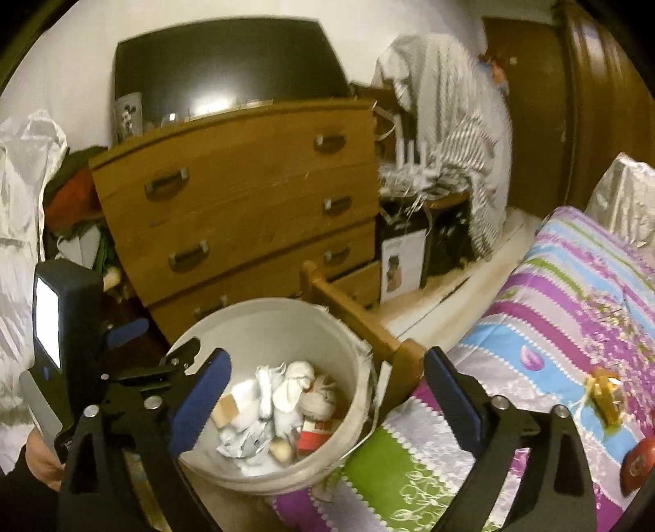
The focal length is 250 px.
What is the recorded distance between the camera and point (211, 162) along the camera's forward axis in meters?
0.477

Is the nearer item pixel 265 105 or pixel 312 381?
pixel 312 381

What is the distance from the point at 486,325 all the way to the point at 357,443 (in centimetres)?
24.7

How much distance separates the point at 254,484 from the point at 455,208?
46.43 inches

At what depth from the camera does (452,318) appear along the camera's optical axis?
0.968 metres

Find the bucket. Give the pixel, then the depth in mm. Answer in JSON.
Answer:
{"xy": [266, 319], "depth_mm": 349}

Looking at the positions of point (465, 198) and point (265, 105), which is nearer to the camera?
point (265, 105)

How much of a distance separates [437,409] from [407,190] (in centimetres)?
89.3

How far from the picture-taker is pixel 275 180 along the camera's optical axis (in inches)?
23.10

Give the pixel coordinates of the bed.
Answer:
[552, 307]

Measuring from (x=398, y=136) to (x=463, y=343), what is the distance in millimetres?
1169

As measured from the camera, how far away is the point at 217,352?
0.330ft

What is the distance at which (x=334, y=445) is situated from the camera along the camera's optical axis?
18.2cm

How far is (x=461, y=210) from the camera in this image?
101.4cm

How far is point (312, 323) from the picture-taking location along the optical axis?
1.086ft

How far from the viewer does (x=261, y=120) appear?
49.3 centimetres

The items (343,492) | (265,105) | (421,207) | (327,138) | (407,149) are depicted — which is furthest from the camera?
(407,149)

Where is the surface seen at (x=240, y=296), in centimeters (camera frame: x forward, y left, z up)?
(69.1, 24.6, -5.0)

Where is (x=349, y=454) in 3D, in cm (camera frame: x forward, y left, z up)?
(20.2, -2.3, -17.2)

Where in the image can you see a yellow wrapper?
(605,397)
